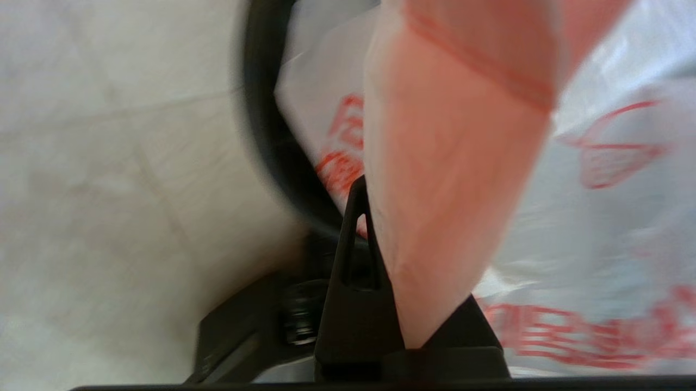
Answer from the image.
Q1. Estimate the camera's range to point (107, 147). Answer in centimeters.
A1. 43.3

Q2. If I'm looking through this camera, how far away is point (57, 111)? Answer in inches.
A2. 15.6

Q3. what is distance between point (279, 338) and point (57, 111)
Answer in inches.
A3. 14.1

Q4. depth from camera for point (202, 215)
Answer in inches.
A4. 20.4

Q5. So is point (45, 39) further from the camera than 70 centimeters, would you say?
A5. no

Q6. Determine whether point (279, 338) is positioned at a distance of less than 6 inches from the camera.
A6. no

